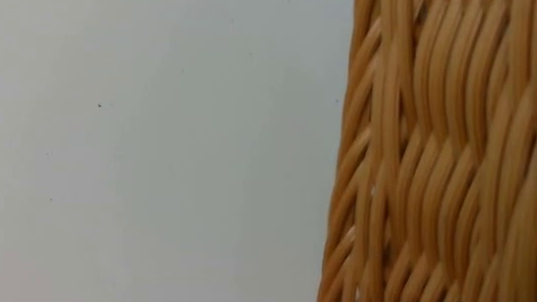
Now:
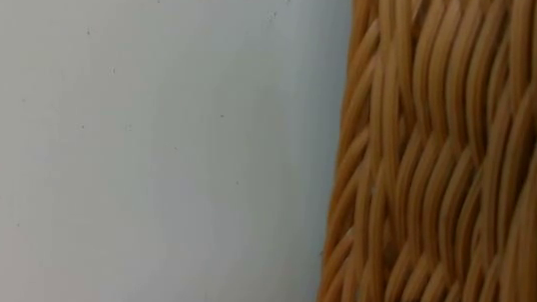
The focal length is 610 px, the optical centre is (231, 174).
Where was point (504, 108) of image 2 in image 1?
moved
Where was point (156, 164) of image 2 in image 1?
[285, 136]
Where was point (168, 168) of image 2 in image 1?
[295, 141]
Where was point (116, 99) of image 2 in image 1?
[257, 79]
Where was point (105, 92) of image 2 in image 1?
[249, 73]
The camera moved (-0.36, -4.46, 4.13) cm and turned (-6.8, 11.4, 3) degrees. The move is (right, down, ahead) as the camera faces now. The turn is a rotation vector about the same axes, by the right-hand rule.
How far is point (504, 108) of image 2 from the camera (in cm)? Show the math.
Same point in image 1: it moved, so can't triangulate
Depth by eye ~ 10.3 cm
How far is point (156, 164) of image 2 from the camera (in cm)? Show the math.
Same point in image 1: (285, 136)
Lens distortion: small
Without the rotation = (285, 136) rotated by (6.8, -11.4, -3) degrees = (159, 62)
Shift in y = 62 - 164 = -102 px
Pixels from centre = 62 - 174 = -112 px
Depth = (focal length * move down - pixels from centre * move ahead) / shift = (610 * (-4.46) - (-112) * 4.13) / (-102) = (-2720.6 - (-462.56)) / (-102) = -2258.04 / (-102) = 22.1 cm
